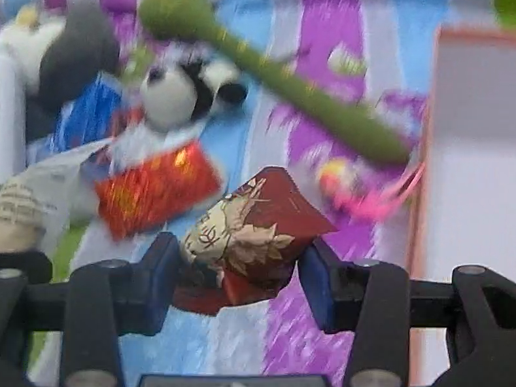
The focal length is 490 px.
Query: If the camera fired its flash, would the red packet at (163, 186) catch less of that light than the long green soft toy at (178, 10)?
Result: no
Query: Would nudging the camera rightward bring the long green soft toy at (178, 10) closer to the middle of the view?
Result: no
